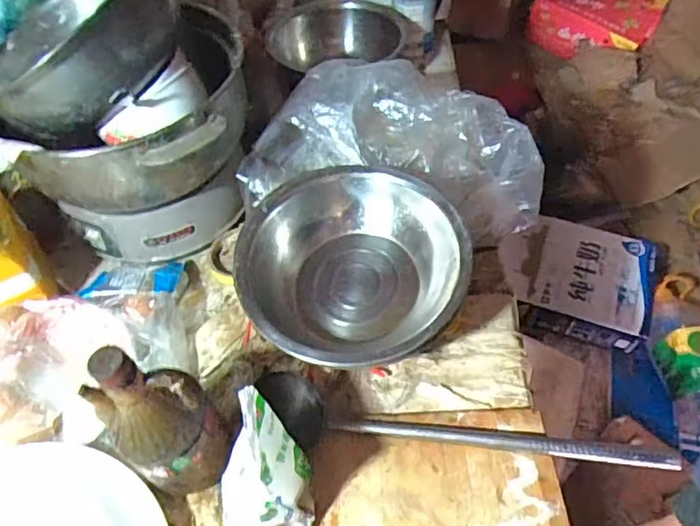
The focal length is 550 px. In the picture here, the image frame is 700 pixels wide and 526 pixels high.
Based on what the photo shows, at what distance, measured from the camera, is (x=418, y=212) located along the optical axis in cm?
62.8

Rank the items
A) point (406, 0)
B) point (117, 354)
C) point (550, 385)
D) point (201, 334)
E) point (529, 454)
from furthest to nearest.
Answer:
point (550, 385), point (406, 0), point (201, 334), point (529, 454), point (117, 354)

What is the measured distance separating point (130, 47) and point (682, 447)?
1339 mm

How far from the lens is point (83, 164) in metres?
0.58

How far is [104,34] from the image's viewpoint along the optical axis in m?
0.56

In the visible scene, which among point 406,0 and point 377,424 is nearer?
point 377,424

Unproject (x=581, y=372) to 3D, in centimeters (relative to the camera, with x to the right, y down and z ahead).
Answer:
(52.9, 25.0, 126.8)

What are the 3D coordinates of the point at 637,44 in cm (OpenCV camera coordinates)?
(84.8, -64.3, 163.3)

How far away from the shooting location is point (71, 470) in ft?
1.77

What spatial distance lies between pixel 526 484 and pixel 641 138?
1.35m

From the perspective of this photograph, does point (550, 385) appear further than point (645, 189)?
No

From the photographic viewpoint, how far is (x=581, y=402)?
1.26m

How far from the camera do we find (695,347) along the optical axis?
3.944ft

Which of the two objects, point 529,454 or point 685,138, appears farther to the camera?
point 685,138

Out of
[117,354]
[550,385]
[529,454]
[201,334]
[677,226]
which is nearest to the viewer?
[117,354]

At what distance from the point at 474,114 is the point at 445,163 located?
0.12m

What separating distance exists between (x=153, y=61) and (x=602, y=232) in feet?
3.88

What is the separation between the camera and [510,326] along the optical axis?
66.3cm

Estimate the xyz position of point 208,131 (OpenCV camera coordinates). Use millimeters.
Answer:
(-146, -135, 570)

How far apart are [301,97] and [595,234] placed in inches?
38.29

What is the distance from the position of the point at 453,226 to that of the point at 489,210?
164 millimetres

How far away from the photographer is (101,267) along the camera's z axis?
75.5cm

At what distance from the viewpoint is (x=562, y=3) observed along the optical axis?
1.68m
